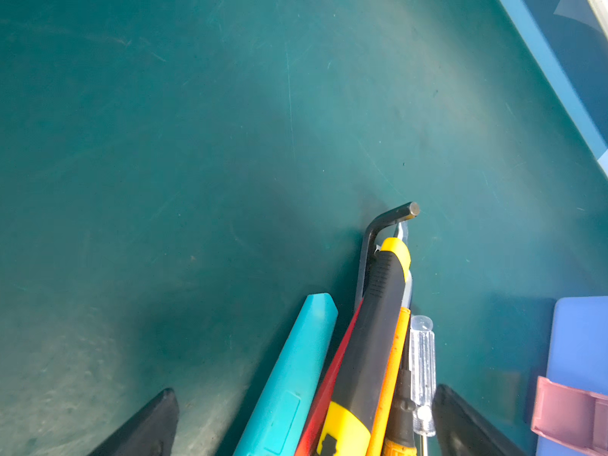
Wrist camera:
### How far must I push the gripper forward so the fingertips line up with the teal knife?
2.8 centimetres

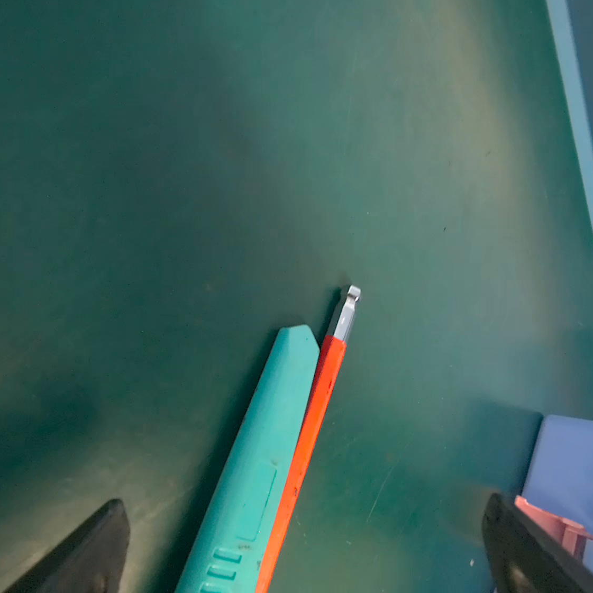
### How far must I push the gripper forward so the fingertips line up with the teal knife at column 261, row 453?
3.6 centimetres

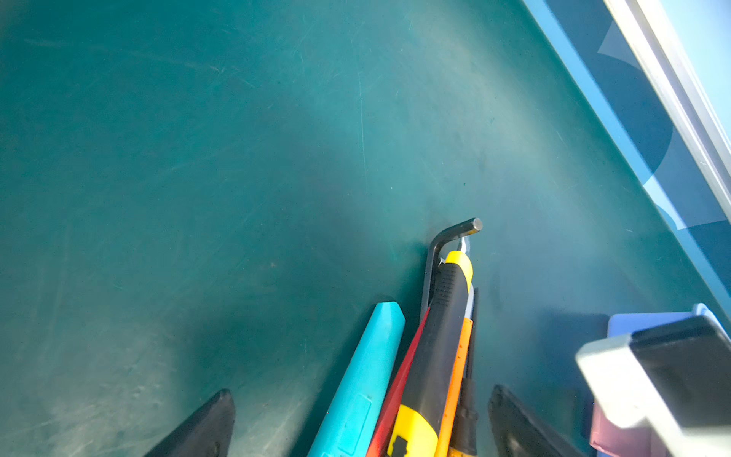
### How far must I push the gripper forward so the fingertips line up with the dark hex key at column 446, row 237?
10.1 centimetres

